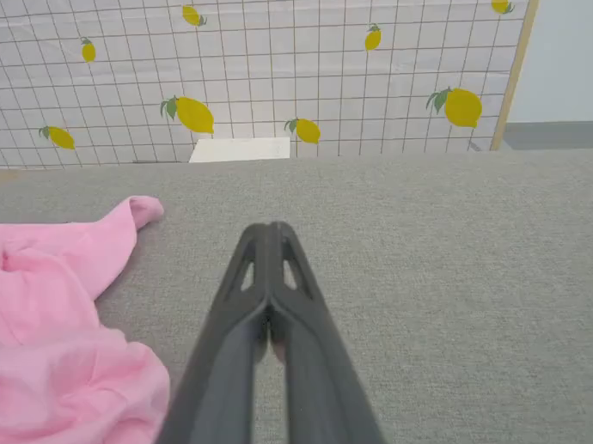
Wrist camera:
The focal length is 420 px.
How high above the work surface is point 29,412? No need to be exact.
6 centimetres
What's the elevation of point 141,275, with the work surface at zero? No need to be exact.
0 centimetres
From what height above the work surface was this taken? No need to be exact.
22 centimetres
